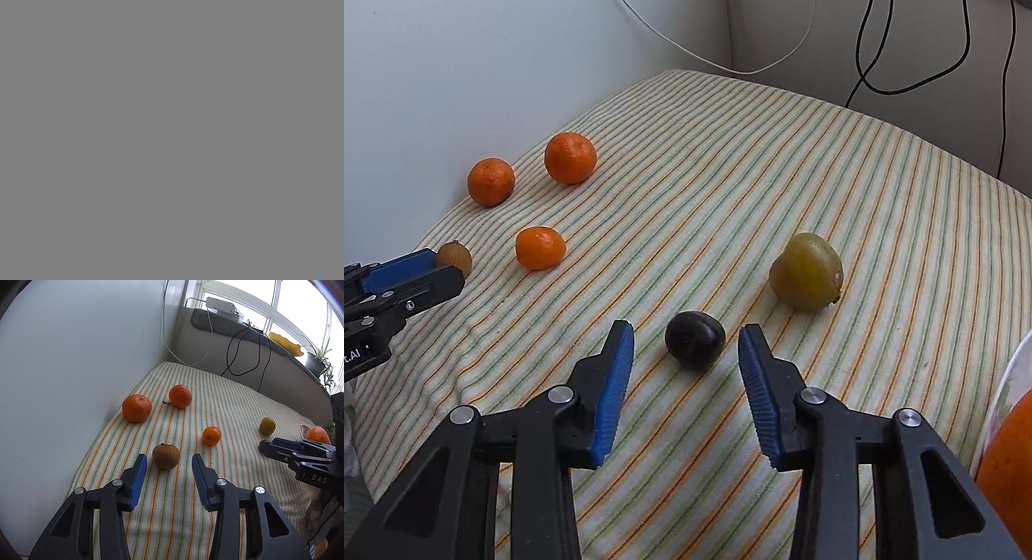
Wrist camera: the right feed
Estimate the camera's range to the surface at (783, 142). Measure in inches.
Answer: 8.6 inches
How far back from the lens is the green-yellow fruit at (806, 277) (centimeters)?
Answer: 13.3 centimeters
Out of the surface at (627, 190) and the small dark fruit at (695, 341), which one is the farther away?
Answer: the surface at (627, 190)
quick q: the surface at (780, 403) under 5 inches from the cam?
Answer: yes
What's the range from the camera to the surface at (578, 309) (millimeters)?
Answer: 161 millimeters
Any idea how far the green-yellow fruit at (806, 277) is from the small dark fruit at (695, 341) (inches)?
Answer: 2.0 inches
